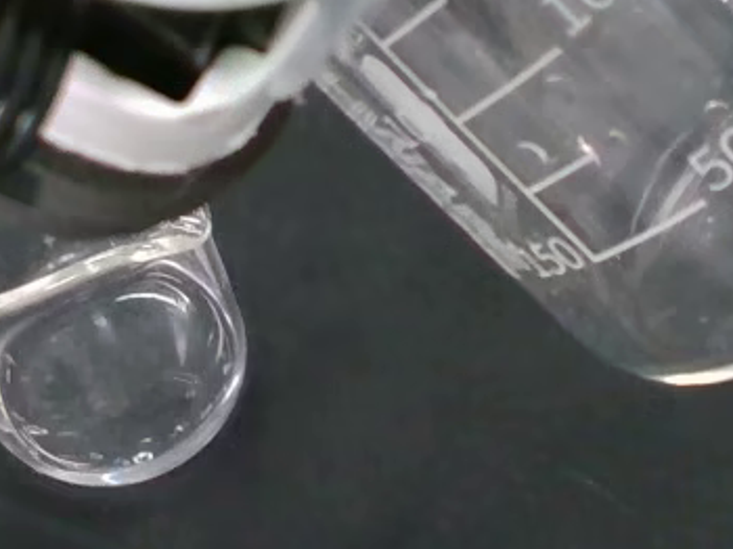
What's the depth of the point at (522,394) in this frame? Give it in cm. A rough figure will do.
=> 30 cm
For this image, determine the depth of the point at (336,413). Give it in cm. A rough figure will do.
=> 31 cm
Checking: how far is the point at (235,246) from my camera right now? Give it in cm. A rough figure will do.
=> 33 cm
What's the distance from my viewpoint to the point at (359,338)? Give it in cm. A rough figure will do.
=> 31 cm
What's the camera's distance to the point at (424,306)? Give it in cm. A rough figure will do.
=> 32 cm
